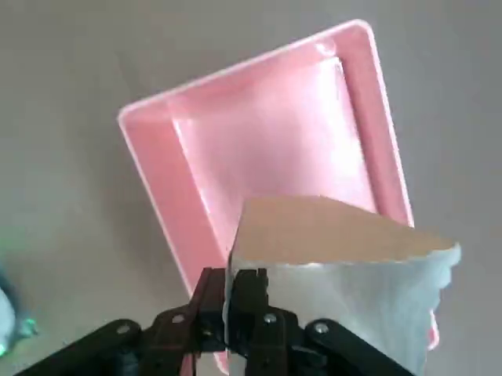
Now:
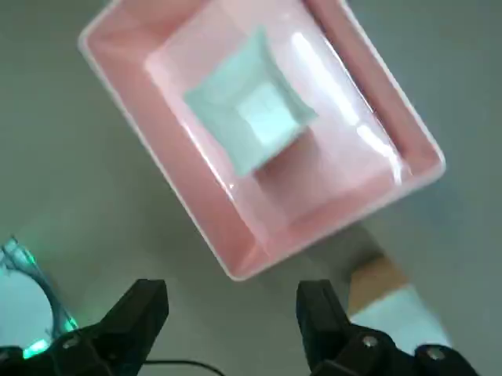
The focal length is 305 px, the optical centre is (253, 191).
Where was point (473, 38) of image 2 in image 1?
[490, 212]
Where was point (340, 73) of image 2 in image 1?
[369, 200]
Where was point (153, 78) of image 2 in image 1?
[179, 138]
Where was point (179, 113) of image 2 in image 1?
[198, 180]
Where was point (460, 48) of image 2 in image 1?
[477, 217]
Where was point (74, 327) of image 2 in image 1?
[34, 336]
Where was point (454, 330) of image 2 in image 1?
out of view
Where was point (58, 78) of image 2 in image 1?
[66, 96]
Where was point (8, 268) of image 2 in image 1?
out of view
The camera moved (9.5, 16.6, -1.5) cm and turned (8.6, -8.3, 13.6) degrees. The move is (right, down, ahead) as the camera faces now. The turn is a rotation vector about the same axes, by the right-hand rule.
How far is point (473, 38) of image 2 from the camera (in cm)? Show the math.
Match in image 1: (490, 212)
Lens distortion: small
Without the rotation = (490, 212) rotated by (-8.6, 8.3, -13.6) degrees = (576, 193)
Parallax in y = 193 - 38 = 155 px
Pixels from centre = 193 - 191 = 2 px
Depth = (focal length * move down - pixels from centre * move ahead) / parallax = (305 * 16.6 - 2 * (-1.5)) / 155 = (5063 - (-3)) / 155 = 5066 / 155 = 32.7 cm
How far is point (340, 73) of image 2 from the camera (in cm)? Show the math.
Match in image 1: (369, 200)
Lens distortion: small
Without the rotation = (369, 200) rotated by (-8.6, 8.3, -13.6) degrees = (428, 213)
Parallax in y = 213 - 73 = 140 px
Pixels from centre = 213 - 191 = 22 px
Depth = (focal length * move down - pixels from centre * move ahead) / parallax = (305 * 16.6 - 22 * (-1.5)) / 140 = (5063 - (-33)) / 140 = 5096 / 140 = 36.4 cm
